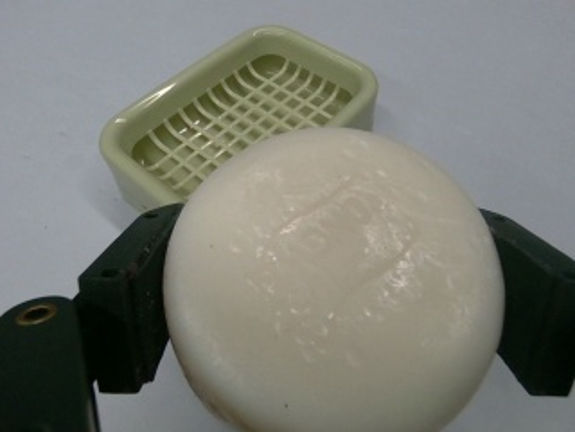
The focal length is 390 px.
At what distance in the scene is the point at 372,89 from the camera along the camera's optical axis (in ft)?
0.608

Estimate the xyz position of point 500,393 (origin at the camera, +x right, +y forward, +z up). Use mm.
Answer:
(79, 143, -65)

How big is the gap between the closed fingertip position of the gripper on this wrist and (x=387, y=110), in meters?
0.138

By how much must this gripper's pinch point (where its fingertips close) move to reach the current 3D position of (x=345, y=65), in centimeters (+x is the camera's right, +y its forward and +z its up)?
(2.1, 8.4, 8.2)

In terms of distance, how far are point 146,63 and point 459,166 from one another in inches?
7.90

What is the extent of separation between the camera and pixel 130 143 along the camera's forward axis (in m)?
0.181

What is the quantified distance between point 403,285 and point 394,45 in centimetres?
23.1

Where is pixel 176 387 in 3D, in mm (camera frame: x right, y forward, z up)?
(-42, 147, -65)

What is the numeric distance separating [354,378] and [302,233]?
25mm

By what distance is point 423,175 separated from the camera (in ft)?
0.257

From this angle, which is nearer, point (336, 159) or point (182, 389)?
point (336, 159)

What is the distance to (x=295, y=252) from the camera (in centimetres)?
6.9

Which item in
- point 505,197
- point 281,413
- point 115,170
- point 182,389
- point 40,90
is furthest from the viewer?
point 40,90

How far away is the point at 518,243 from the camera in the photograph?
78 mm

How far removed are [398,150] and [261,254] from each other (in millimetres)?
37

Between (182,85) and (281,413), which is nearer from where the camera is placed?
(281,413)

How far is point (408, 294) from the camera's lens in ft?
0.218

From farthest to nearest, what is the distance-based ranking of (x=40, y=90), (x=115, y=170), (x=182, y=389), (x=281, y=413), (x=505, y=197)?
(x=40, y=90)
(x=505, y=197)
(x=115, y=170)
(x=182, y=389)
(x=281, y=413)

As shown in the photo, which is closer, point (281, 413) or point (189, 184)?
point (281, 413)

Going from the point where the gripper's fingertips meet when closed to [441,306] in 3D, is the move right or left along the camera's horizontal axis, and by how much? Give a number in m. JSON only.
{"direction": "right", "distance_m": 0.017}

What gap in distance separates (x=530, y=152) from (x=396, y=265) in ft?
0.587

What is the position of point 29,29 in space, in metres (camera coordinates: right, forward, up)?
(-0.185, 0.277, 0.133)

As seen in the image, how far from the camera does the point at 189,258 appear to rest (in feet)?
0.234

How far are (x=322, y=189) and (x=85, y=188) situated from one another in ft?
0.546

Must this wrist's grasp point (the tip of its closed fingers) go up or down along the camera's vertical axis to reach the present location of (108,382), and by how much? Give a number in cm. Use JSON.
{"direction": "down", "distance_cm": 2.4}

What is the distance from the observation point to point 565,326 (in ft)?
0.224

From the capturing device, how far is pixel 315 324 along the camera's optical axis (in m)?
0.064
